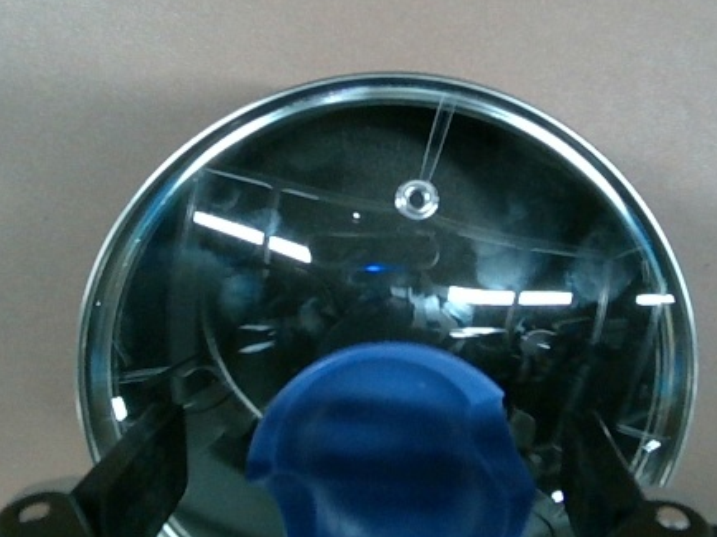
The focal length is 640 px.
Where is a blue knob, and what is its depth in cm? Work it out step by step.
Location: (385, 470)
Endpoints: (246, 467), (527, 467)
Apparent size = 527 - 246 = 281 px
Real size ≈ 5.8 cm
Depth = focal length * real size / apparent size = 640 * 5.8 / 281 = 13.2 cm
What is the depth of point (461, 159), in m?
0.202
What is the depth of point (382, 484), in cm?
13.4
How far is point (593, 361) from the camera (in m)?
0.190
